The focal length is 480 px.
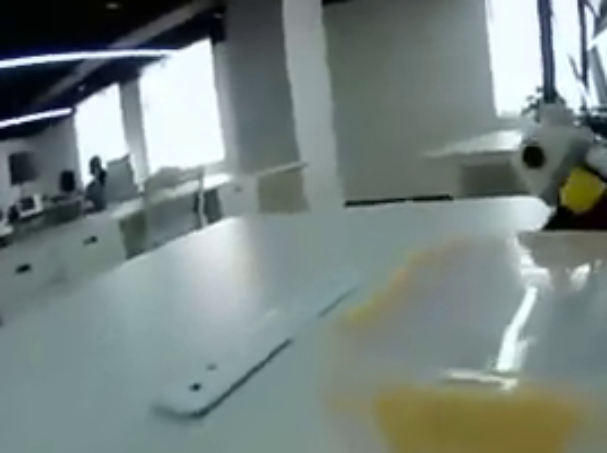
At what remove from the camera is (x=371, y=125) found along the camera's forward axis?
17.968 feet

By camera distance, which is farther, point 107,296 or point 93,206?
point 93,206

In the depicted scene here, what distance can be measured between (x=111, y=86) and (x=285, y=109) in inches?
149.96

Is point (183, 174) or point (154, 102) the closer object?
point (183, 174)

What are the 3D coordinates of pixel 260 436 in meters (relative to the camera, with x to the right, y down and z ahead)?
(-0.032, 0.125, 0.272)

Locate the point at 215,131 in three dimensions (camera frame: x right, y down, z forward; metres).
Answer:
(-1.186, -1.216, 6.049)

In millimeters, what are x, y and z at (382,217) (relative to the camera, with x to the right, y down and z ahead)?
(144, -17, 865)

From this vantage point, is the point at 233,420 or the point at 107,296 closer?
the point at 233,420

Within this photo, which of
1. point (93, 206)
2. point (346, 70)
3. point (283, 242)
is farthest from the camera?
point (346, 70)

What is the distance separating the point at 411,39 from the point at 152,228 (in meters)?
3.79

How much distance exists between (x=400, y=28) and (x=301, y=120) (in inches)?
66.82

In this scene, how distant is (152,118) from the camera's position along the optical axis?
6.61m

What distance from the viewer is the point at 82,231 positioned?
2355 millimetres

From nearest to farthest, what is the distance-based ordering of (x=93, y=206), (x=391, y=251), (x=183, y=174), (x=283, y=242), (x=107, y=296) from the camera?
1. (x=391, y=251)
2. (x=107, y=296)
3. (x=283, y=242)
4. (x=183, y=174)
5. (x=93, y=206)

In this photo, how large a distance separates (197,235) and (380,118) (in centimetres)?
462.1

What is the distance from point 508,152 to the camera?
2180 millimetres

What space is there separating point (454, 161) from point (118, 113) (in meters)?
6.00

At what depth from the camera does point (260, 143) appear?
4.79 metres

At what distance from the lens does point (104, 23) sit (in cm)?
472.4

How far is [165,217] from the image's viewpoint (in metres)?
2.68

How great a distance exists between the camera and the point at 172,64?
6.27m

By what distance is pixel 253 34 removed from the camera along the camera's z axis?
15.043 feet

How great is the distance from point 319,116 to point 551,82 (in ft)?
13.25
